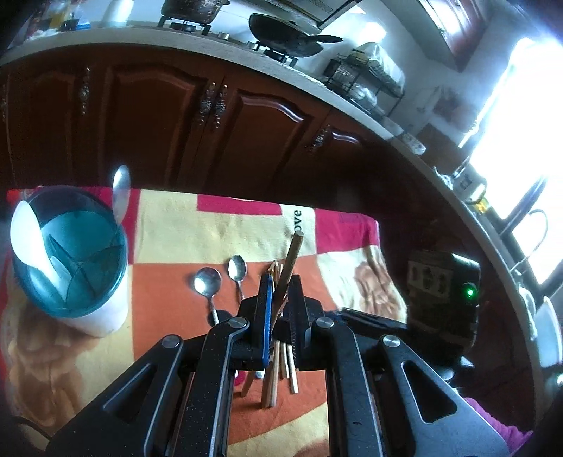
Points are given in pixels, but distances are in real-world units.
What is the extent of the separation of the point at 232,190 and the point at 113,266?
74.0cm

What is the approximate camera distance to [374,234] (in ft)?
1.88

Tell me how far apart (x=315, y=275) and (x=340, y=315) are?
22.7 cm

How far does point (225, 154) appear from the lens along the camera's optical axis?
71.7 cm

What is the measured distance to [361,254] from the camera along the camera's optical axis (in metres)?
0.53

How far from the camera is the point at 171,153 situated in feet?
2.07

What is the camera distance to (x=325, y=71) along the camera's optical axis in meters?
1.05

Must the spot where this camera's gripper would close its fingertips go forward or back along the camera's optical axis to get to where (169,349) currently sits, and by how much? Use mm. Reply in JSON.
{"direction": "back", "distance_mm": 70}

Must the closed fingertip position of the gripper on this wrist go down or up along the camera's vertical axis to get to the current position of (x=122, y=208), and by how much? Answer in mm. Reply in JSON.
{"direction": "up", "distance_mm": 54}

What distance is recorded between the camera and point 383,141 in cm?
88.3

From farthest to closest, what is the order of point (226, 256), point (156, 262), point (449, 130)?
point (449, 130), point (226, 256), point (156, 262)

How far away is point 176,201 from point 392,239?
0.88 metres

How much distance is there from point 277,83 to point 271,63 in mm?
81

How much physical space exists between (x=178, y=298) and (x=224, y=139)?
57.0 centimetres

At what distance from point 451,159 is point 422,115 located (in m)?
0.43

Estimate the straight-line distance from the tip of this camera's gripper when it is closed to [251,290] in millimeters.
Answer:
213

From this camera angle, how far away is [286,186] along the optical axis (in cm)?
94.8

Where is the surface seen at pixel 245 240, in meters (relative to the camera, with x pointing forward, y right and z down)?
(0.371, -0.057, 0.018)

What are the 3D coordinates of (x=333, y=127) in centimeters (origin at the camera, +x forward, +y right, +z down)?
(76.4, 21.6, -40.4)

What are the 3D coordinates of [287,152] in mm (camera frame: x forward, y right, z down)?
(800, 35, -303)

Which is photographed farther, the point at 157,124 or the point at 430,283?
the point at 157,124

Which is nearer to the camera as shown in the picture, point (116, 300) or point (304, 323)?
point (304, 323)

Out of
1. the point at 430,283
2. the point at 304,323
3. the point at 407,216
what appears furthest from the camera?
the point at 407,216

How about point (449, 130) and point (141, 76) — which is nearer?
point (141, 76)

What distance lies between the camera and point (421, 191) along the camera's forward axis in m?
0.76

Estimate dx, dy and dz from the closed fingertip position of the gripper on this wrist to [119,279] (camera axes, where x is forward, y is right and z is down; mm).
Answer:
(9, -130, 5)

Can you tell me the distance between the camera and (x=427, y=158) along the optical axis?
1.11m
